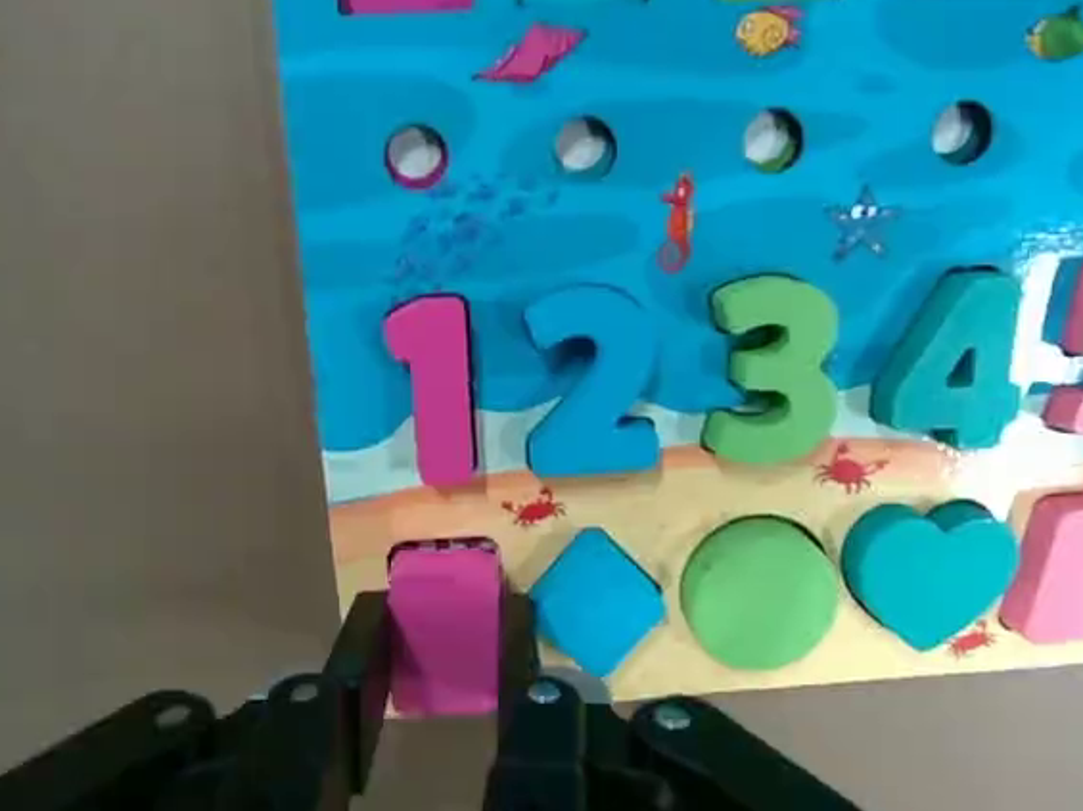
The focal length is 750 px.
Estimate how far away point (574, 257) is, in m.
0.148
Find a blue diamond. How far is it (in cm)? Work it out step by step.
Pixel: (597, 597)
Edge pixels: (553, 647), (634, 563)
Apparent size = √((634 - 553)² + (647 - 563)²) = 117 px
Real size ≈ 2.6 cm
Distance from the camera = focal length · real size / apparent size = 750 · 2.6 / 117 = 16.7 cm
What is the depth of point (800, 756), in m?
0.190
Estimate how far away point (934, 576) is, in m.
0.167
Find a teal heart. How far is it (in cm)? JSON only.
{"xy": [924, 572], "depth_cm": 16.6}
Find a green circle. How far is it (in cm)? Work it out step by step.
Pixel: (756, 589)
Edge pixels: (703, 648), (815, 537)
Apparent size = √((815 - 703)² + (648 - 537)²) = 158 px
Real size ≈ 3.5 cm
Distance from the camera = focal length · real size / apparent size = 750 · 3.5 / 158 = 16.6 cm
